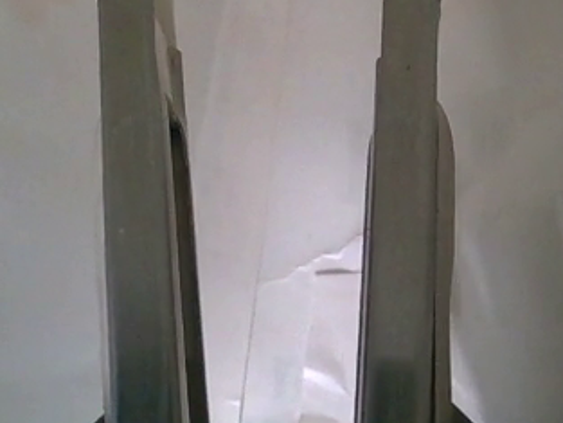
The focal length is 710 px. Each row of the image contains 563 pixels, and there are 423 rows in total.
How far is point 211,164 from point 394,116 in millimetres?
169

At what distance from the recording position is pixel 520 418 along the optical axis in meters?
0.193

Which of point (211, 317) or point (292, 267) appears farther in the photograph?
point (211, 317)

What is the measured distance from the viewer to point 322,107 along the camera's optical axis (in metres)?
0.222

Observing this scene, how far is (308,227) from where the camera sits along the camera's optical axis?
22.7cm

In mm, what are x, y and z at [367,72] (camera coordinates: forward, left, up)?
(213, -26, 42)

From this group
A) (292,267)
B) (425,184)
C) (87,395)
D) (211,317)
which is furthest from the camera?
(87,395)

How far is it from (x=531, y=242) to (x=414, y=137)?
0.119 meters

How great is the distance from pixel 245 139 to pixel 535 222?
0.099m

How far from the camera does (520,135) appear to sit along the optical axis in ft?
0.620

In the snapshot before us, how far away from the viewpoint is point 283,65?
0.229m

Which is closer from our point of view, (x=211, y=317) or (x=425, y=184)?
(x=425, y=184)

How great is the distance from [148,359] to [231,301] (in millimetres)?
171

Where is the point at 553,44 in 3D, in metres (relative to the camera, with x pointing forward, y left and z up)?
(0.183, -0.071, 0.044)

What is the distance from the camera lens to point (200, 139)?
0.821 ft

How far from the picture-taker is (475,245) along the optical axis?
19.7 centimetres

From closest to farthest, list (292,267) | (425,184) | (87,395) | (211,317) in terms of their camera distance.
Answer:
(425,184) < (292,267) < (211,317) < (87,395)

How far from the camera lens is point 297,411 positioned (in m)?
0.234

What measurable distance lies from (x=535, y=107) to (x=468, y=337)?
0.066m

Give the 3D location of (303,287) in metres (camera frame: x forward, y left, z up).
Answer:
(0.230, -0.007, -0.024)

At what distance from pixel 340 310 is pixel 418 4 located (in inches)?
5.73

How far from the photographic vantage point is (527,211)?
0.189m

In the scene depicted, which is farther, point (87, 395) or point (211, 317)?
point (87, 395)
